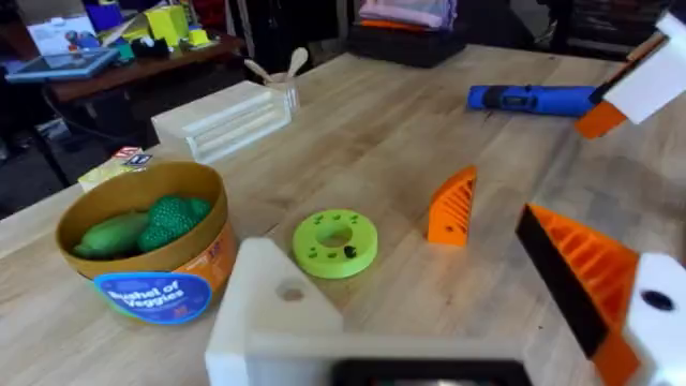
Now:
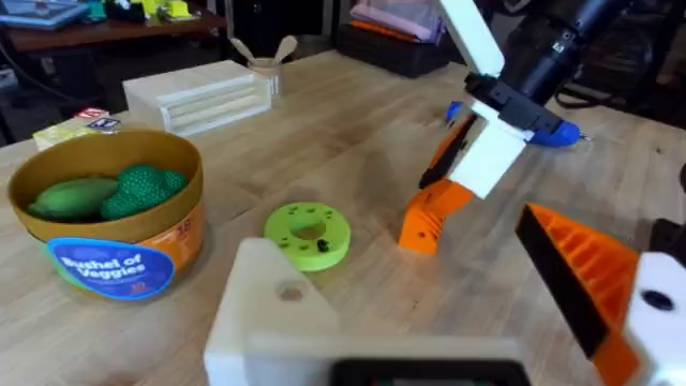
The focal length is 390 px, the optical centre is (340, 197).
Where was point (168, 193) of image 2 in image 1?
[195, 220]
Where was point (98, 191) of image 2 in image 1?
[134, 226]
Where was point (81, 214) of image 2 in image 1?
[122, 250]
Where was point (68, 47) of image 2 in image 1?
[104, 91]
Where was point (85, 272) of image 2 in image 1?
[131, 303]
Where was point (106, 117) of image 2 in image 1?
[140, 153]
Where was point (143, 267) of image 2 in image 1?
[181, 292]
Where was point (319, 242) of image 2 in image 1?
[347, 248]
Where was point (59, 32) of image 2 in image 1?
[95, 78]
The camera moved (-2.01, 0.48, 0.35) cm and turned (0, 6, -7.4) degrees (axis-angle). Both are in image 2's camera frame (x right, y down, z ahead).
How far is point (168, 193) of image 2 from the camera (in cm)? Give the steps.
Same point in image 1: (195, 220)
Lens distortion: small
Without the rotation = (195, 220) rotated by (0, -6, 7.4) degrees = (145, 199)
Parallax in x = 145 − 168 = -23 px
Pixels from centre = 145 − 340 = -195 px
Depth = (focal length × move right − pixels from centre × move ahead) ÷ parallax = (390 × (-2.01) − (-195) × 0.35) ÷ (-23) = (-783.9 − (-68.25)) ÷ (-23) = -715.65 ÷ (-23) = 31.1 cm
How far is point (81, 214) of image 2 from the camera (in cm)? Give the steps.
Same point in image 1: (122, 250)
Lens distortion: small
Without the rotation = (122, 250) rotated by (0, -6, 7.4) degrees = (59, 220)
Parallax in x = 59 − 81 = -22 px
Pixels from centre = 59 − 340 = -281 px
Depth = (focal length × move right − pixels from centre × move ahead) ÷ parallax = (390 × (-2.01) − (-281) × 0.35) ÷ (-22) = (-783.9 − (-98.35)) ÷ (-22) = -685.55 ÷ (-22) = 31.2 cm
